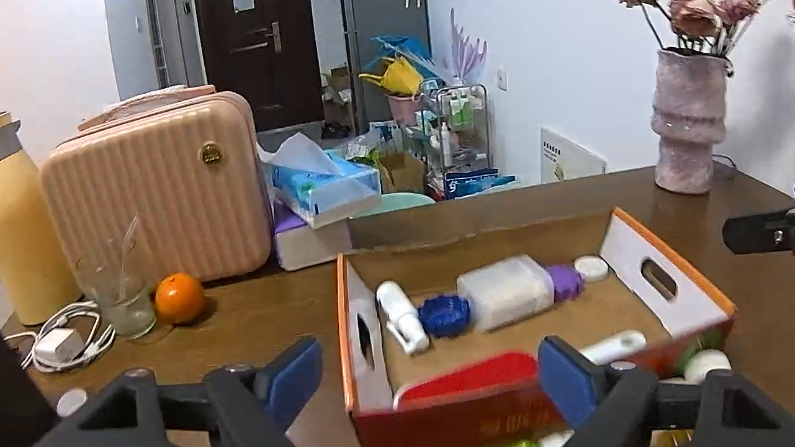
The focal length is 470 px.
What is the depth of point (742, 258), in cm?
53.0
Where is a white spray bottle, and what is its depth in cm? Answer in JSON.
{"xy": [399, 316], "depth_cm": 46.2}
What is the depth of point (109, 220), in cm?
49.0
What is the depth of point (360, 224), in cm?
72.0
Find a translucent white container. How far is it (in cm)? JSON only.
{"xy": [506, 291], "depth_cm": 46.1}
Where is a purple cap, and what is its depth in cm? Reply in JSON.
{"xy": [565, 282], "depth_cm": 49.8}
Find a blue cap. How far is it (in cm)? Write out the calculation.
Position in the image: (445, 313)
Edges: (419, 320), (471, 311)
Size in pixels = sqrt((471 - 419)^2 + (320 - 311)^2) = 53 px
Actual size: about 5.3 cm
Depth = focal length * actual size / size in pixels = 470 * 5.3 / 53 = 47.0 cm
